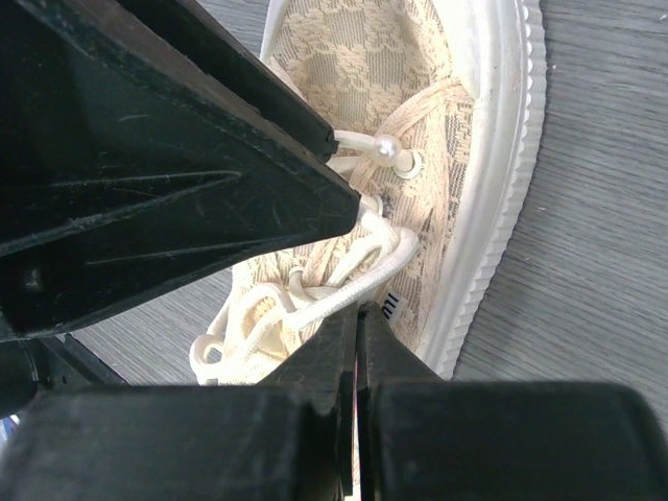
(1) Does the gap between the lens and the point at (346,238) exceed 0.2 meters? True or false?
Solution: False.
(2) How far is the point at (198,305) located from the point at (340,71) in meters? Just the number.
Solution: 0.165
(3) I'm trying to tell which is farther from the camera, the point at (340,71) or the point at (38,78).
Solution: point at (340,71)
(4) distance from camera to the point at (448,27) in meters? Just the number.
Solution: 0.122
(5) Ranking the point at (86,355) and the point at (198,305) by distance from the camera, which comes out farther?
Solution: point at (86,355)
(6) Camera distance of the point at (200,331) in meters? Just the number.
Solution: 0.268
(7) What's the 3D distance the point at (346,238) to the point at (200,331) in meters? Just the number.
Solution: 0.158
